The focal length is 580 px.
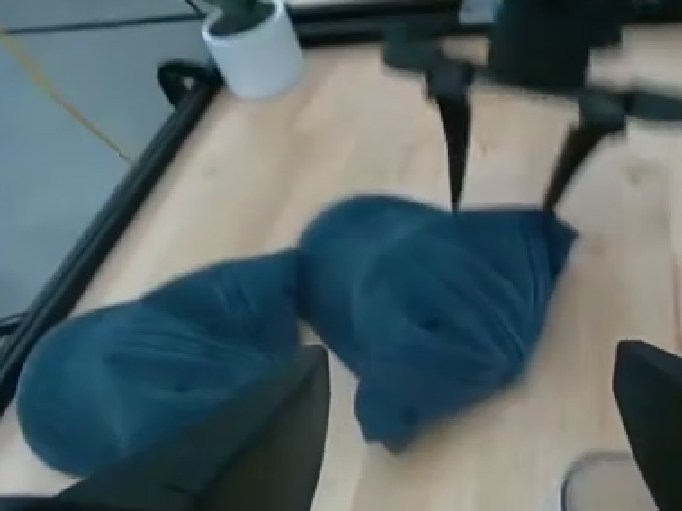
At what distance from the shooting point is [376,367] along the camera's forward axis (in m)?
0.338

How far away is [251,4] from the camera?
25.02 inches

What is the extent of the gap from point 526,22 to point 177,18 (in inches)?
121.73

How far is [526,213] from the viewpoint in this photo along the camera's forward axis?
39.0 cm

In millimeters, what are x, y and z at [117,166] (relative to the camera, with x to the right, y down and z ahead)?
(-834, -337, 2322)

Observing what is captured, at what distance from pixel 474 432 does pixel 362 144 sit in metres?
0.317

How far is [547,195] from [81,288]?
1.368ft

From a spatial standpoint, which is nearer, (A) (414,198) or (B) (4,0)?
(A) (414,198)

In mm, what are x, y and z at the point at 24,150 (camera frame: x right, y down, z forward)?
(-1309, -439, 2598)

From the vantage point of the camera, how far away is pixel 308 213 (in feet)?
1.761

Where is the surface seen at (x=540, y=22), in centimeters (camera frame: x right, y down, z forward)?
(10.6, -12.3, 29.8)

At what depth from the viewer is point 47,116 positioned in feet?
9.028

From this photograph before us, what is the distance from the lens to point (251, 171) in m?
0.599

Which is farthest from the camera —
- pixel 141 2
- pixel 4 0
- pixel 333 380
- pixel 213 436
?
pixel 4 0

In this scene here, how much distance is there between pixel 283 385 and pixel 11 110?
3231 mm

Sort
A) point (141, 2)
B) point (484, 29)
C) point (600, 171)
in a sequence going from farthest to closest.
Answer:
point (141, 2) → point (484, 29) → point (600, 171)

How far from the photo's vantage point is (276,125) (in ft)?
2.107

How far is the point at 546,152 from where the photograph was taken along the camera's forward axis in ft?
1.638

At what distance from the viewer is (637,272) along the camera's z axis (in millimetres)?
394

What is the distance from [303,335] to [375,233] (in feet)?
0.312

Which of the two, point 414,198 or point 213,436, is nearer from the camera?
point 213,436

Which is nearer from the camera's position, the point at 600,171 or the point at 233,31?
the point at 600,171

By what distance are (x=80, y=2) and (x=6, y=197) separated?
5.568ft
